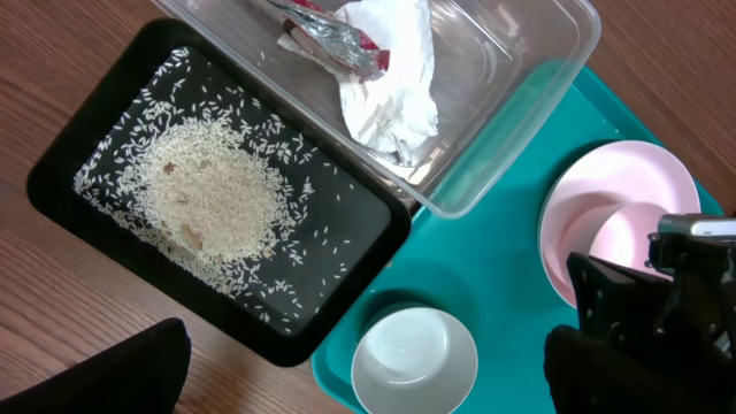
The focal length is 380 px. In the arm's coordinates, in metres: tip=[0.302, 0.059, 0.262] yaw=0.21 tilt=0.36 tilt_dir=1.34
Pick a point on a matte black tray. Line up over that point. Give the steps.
Matte black tray: at (366, 219)
Spot straight below the gripper: (323, 207)
Offset right in the picture ≈ 0.041 m
Offset up in the picture ≈ -0.012 m
Picture right, in the arm's axes = (cos(yaw), sin(yaw)) = (cos(0.21), sin(0.21)) = (0.978, 0.208)
Picture up, in the arm's axes = (-sin(yaw), cos(yaw)) = (-0.208, 0.978)
Move = offset right × picture right + offset up × picture up = 0.041 × (0.978, 0.208) + (-0.012) × (-0.208, 0.978) = (0.043, -0.003) m
New position = tip + move = (0.302, 0.059) + (0.043, -0.003) = (0.345, 0.056) m
Distance to move = √(0.043² + (-0.003)²) = 0.043 m
Lined up before the move (within 0.02 m)? 0.043 ≥ 0.02, so no
